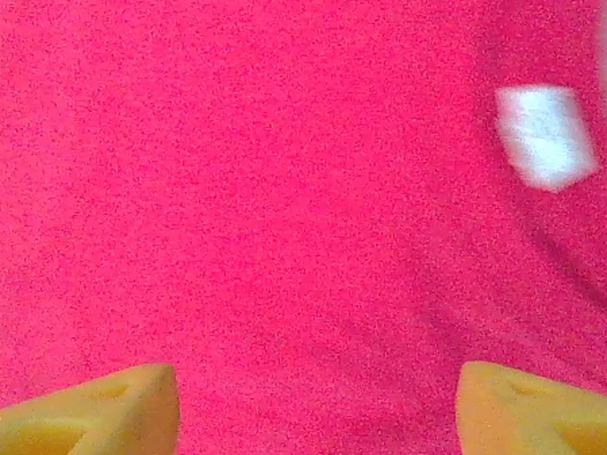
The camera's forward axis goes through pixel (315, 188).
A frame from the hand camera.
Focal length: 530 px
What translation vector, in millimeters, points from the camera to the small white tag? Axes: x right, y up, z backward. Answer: (73, 18, -168)
